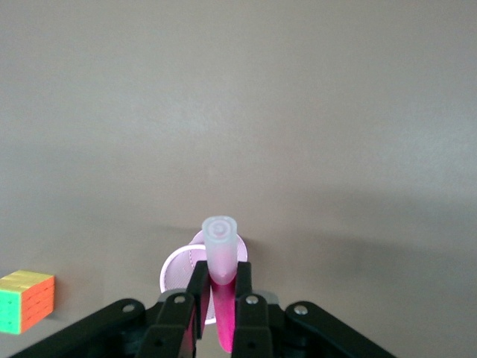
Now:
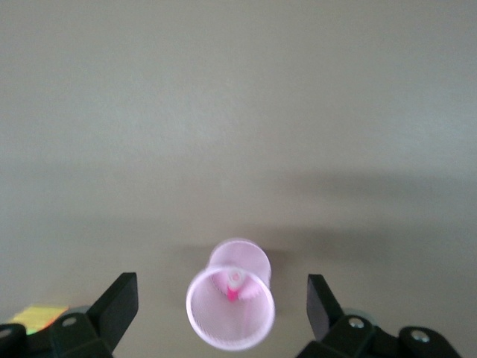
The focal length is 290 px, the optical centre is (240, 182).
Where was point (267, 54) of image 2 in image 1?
[264, 53]
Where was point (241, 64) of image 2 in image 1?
[239, 60]
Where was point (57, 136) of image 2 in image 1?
[60, 112]
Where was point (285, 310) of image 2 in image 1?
hidden
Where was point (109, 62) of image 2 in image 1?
[116, 46]
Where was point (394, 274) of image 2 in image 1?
[364, 275]
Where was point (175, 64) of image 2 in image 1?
[177, 54]
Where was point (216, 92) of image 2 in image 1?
[212, 85]
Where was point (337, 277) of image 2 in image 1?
[309, 272]
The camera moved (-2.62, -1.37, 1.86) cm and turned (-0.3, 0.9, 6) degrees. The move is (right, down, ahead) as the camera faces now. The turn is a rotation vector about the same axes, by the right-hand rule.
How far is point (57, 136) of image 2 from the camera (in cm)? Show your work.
Match in image 1: (60, 112)
Lens distortion: small
Without the rotation = (60, 112) rotated by (0.3, -0.9, -6) degrees = (47, 129)
Disparity in x = 47 - 57 = -10 px
Pixels from centre = 47 - 240 = -193 px
Depth = (focal length * move right - pixels from centre * move ahead) / disparity = (290 * (-2.62) - (-193) * 1.86) / (-10) = (-759.8 - (-358.98)) / (-10) = -400.82 / (-10) = 40.1 cm
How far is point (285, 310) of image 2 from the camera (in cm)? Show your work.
Match in image 1: hidden, so can't triangulate
Estimated depth ≈ 39.2 cm
